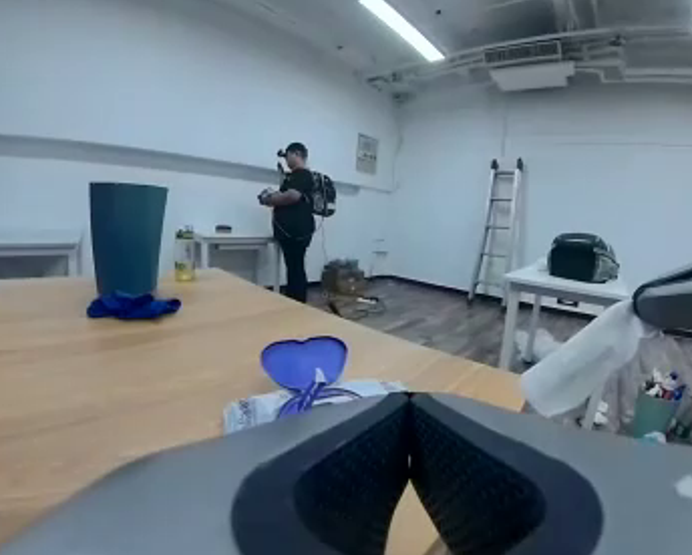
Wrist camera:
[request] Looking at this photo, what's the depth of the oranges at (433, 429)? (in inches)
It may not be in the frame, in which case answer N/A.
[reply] N/A
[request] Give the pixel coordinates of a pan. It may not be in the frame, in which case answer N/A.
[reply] N/A
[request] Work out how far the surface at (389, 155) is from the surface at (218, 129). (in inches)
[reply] 105.6 inches
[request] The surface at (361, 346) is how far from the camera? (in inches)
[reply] 22.1 inches
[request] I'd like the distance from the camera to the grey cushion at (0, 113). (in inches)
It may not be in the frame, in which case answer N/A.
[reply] N/A
